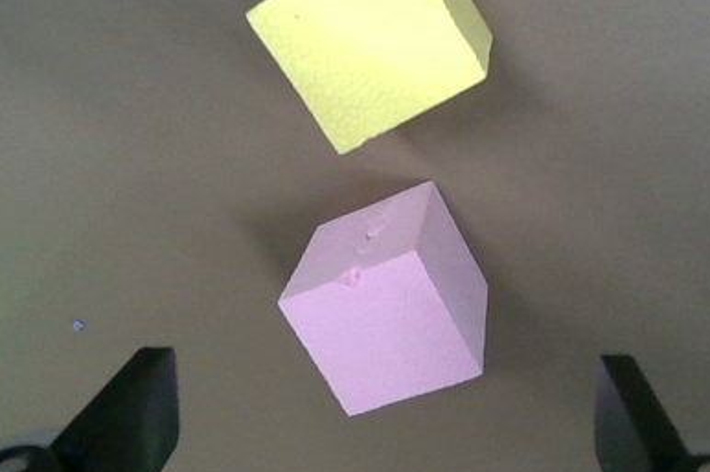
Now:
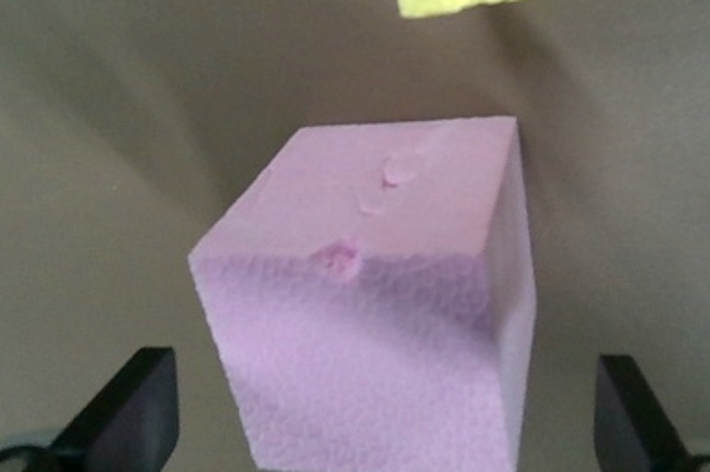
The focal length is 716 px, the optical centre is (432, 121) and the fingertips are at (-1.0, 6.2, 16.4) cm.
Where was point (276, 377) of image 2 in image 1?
[340, 354]
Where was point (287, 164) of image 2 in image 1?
[317, 244]
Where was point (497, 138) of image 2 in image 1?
[422, 194]
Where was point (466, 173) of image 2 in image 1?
[407, 216]
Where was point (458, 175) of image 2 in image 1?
[404, 219]
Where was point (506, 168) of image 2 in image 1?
[428, 206]
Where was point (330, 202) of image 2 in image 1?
[341, 255]
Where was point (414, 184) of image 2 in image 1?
[382, 232]
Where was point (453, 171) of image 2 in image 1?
[401, 218]
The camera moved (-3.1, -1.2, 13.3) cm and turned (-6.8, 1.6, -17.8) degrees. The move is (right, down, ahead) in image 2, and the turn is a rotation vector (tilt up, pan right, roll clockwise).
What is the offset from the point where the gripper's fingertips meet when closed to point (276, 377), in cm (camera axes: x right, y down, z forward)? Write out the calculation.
Same point in image 1: (340, 354)
Lens distortion: small
Corrected for the turn = (340, 354) rotated by (6.8, -1.6, 17.8) degrees = (270, 224)
Parallax in y = 224 − 377 = -153 px
Pixels from centre = 224 − 121 = 103 px
Depth = (focal length × move down − pixels from centre × move ahead) / parallax = (716 × (-1.2) − 103 × 13.3) / (-153) = (-859.2 − 1369.9) / (-153) = -2229.1 / (-153) = 14.6 cm
Right of the camera = (x − centre x) × depth / focal length = (276 − 432) × 14.6 / 716 = -3.2 cm
Down from the camera = (y − centre y) × depth / focal length = (377 − 121) × 14.6 / 716 = 5.2 cm
Offset = (right, down, depth) − fingertips = (-3.2, 5.2, 14.6) − (-1.0, 6.2, 16.4) = (-2.2, -1.0, -1.8) cm
Between the fingers? maybe
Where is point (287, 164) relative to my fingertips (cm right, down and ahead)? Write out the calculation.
Same point in image 1: (317, 244)
Lens distortion: small
Corrected for the turn = (317, 244) rotated by (6.8, -1.6, 17.8) degrees = (279, 116)
Parallax in y = 116 − 164 = -48 px
Pixels from centre = 116 − 121 = -5 px
Depth = (focal length × move down − pixels from centre × move ahead) / parallax = (716 × (-1.2) − (-5) × 13.3) / (-48) = (-859.2 − (-66.5)) / (-48) = -792.7 / (-48) = 16.5 cm
Right of the camera = (x − centre x) × depth / focal length = (287 − 432) × 16.5 / 716 = -3.3 cm
Down from the camera = (y − centre y) × depth / focal length = (164 − 121) × 16.5 / 716 = 1.0 cm
Offset = (right, down, depth) − fingertips = (-3.3, 1.0, 16.5) − (-1.0, 6.2, 16.4) = (-2.3, -5.2, 0.1) cm
Between the fingers? no
